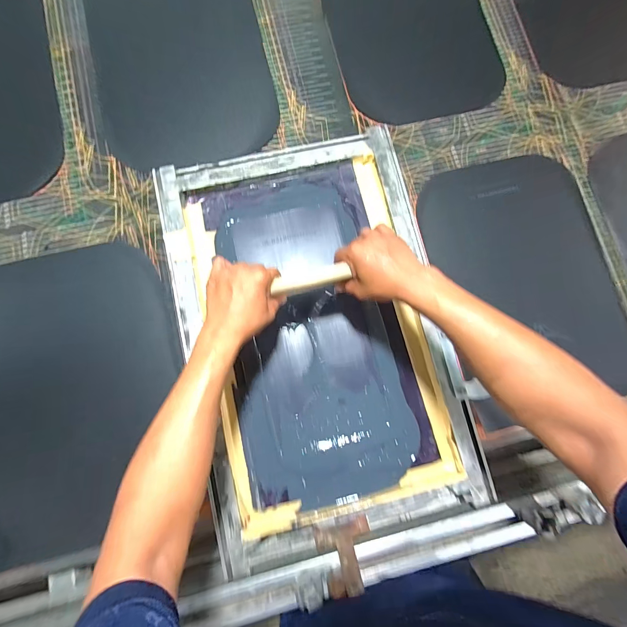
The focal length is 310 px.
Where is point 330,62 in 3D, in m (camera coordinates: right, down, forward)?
(0.034, -0.497, 0.621)

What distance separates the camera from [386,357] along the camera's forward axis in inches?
21.22

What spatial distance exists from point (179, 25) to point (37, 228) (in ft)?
1.63

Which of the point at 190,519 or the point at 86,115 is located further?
the point at 86,115

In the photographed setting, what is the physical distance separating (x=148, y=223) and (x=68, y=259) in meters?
0.15

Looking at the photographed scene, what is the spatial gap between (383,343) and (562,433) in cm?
29.4

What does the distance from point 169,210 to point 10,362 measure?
36.1 centimetres

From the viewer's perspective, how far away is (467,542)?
0.48 metres

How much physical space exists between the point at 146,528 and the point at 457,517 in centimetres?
45.0

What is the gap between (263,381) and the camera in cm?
52.4

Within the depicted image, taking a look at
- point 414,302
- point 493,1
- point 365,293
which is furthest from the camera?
point 493,1

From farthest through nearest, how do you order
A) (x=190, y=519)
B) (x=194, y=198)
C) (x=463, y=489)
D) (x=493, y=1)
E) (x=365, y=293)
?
(x=493, y=1)
(x=194, y=198)
(x=463, y=489)
(x=365, y=293)
(x=190, y=519)

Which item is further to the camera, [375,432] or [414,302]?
[375,432]

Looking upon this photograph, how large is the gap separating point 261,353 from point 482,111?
632 millimetres

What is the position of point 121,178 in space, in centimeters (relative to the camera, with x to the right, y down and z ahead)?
(-34.8, -24.5, 56.9)

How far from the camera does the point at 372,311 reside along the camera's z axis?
546 mm

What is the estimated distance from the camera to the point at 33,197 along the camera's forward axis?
0.55m

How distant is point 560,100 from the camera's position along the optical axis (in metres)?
0.62

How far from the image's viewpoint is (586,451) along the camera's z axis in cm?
25.3

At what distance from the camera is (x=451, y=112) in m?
0.64

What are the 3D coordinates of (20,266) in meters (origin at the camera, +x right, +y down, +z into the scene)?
(-0.503, -0.082, 0.540)

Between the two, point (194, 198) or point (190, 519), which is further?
point (194, 198)

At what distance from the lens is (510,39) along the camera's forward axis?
0.64 m
